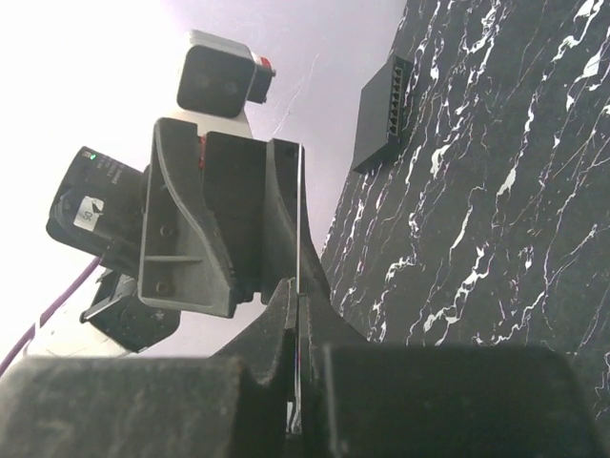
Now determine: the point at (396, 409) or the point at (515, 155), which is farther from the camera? the point at (515, 155)
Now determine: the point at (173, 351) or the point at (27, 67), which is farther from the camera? the point at (173, 351)
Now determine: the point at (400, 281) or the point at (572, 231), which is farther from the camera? the point at (400, 281)
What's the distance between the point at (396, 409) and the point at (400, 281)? 0.487m
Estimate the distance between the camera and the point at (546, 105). 0.363m
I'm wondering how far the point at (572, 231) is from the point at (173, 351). 0.720m
